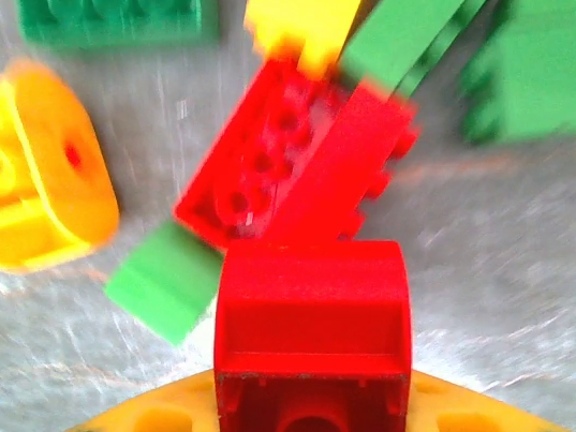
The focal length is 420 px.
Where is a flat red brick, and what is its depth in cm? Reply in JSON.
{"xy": [261, 170], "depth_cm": 14.2}
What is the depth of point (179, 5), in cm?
14.1
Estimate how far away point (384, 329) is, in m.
0.066
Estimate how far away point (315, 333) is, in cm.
6.6
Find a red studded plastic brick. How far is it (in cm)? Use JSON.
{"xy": [312, 342], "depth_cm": 6.6}
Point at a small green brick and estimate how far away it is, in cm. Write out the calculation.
Position in the image: (163, 283)
Edge pixels: (131, 252), (207, 308)
Size in pixels = √((207 − 131)² + (308 − 252)²) = 94 px
True size ≈ 3.2 cm
Distance from the camera = focal length × true size / size in pixels = 420 × 3.2 / 94 = 14.3 cm
